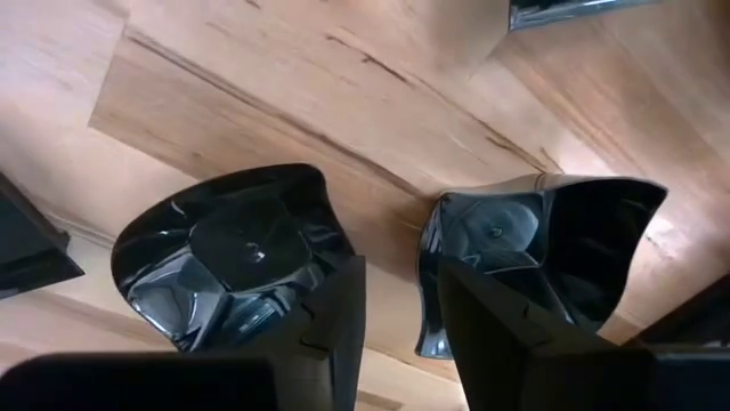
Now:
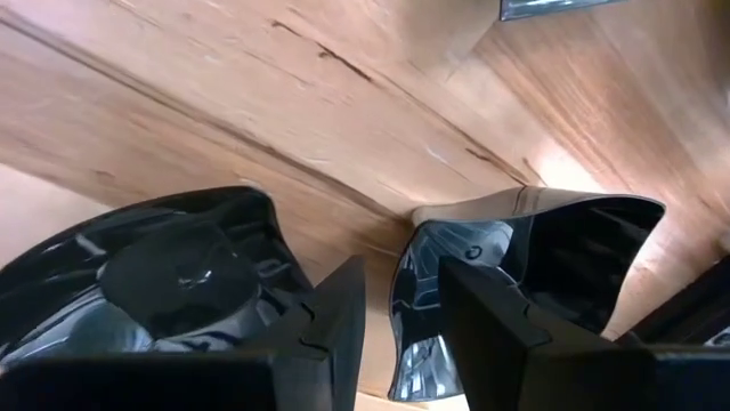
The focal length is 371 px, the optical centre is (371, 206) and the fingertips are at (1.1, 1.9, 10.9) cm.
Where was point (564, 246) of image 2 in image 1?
[580, 228]
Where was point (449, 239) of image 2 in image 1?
[472, 219]
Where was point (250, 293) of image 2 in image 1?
[303, 258]
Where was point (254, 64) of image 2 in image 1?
[313, 69]
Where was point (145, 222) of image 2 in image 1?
[223, 193]
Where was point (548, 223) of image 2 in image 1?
[562, 205]
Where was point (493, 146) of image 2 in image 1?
[512, 136]
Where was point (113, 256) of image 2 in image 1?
[200, 219]
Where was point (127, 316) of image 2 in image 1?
[207, 271]
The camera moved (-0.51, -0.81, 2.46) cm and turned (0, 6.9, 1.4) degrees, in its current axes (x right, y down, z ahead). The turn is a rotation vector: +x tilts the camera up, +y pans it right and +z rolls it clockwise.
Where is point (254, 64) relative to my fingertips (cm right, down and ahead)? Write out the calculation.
Same point in image 1: (313, 69)
Lens distortion: small
Corrected for the turn = (313, 69) rotated by (0, -6.9, -1.4) degrees = (263, 67)
Parallax in x = 263 - 254 = 9 px, too small to triangulate
Depth ≈ 9.9 cm
Right of the camera = (x - centre x) · depth / focal length = (254 - 371) · 9.9 / 371 = -3.1 cm
Down from the camera = (y - centre y) · depth / focal length = (64 - 206) · 9.9 / 371 = -3.8 cm
Offset = (right, down, depth) - fingertips = (-3.1, -3.8, 9.9) - (1.1, 1.9, 10.9) = (-4.2, -5.7, -1.0) cm
Would closing now pinch that exact spot? no
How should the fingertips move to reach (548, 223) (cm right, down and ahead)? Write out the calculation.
Same point in image 1: (562, 205)
Lens distortion: small
Corrected for the turn = (562, 205) rotated by (0, -6.9, -1.4) degrees = (508, 201)
Parallax in x = 508 - 548 = -40 px
Pixels from centre = 508 - 371 = 137 px
Depth = (focal length · move right - pixels from centre · move ahead) / parallax = (371 · (-0.51) - 137 · 2.46) / (-40) = (-189.21 - 337.02) / (-40) = -526.23 / (-40) = 13.2 cm
Right of the camera = (x - centre x) · depth / focal length = (548 - 371) · 13.2 / 371 = 6.3 cm
Down from the camera = (y - centre y) · depth / focal length = (223 - 206) · 13.2 / 371 = 0.6 cm
Offset = (right, down, depth) - fingertips = (6.3, 0.6, 13.2) - (1.1, 1.9, 10.9) = (5.2, -1.3, 2.3) cm
Would closing now pinch that exact spot? no
